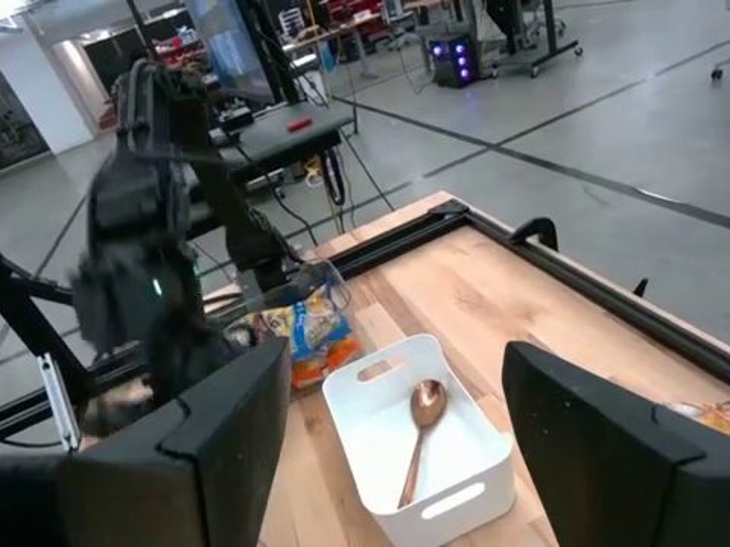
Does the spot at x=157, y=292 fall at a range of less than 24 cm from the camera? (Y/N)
N
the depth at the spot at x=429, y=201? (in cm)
I'd say 102.7 cm.
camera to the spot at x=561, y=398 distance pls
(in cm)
It's roughly 8.2 cm from the lens.
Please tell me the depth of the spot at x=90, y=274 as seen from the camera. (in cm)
About 35.0 cm.
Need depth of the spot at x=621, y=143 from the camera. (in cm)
299.9 cm from the camera.
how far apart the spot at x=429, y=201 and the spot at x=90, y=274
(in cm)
Approximately 76.8 cm.
